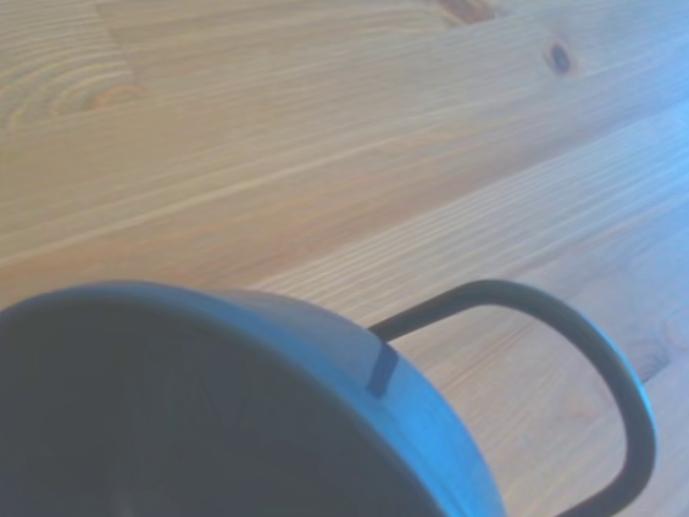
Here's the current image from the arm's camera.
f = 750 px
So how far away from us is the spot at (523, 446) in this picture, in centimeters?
In camera coordinates, the spot at (523, 446) has a depth of 27.7 cm.
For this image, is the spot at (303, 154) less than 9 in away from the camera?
Nope.
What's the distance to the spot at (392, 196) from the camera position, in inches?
Relative to the camera, the spot at (392, 196) sits at a depth of 12.1 in.
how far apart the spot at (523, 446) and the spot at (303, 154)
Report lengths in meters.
Straight-line distance, the spot at (523, 446) to the spot at (303, 154): 0.140 m.
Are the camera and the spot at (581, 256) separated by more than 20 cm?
Yep.
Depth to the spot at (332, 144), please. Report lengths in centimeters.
Measured from the camera, the spot at (332, 144) is 30.7 cm away.
